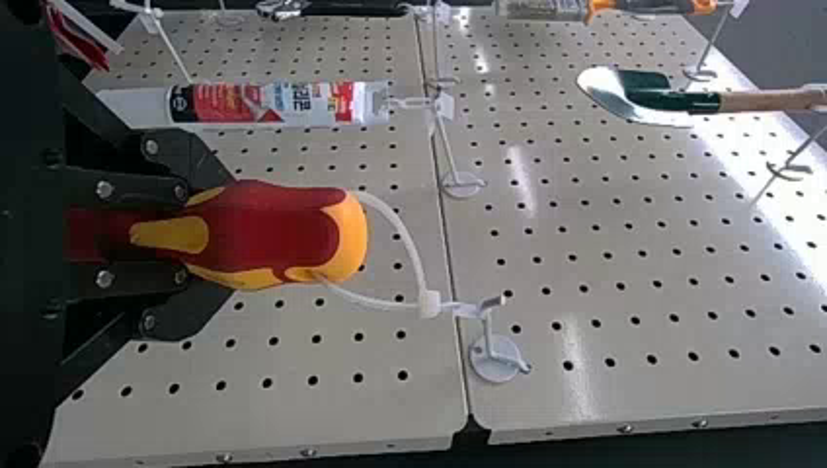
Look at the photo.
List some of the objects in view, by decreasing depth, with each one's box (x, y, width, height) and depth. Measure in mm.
metal pegboard hook: [217, 0, 29, 27]; 595 mm
metal pegboard hook: [767, 125, 60, 56]; 403 mm
metal pegboard hook: [386, 90, 102, 109]; 384 mm
white zip tie: [386, 98, 49, 11]; 322 mm
metal pegboard hook: [454, 296, 78, 88]; 279 mm

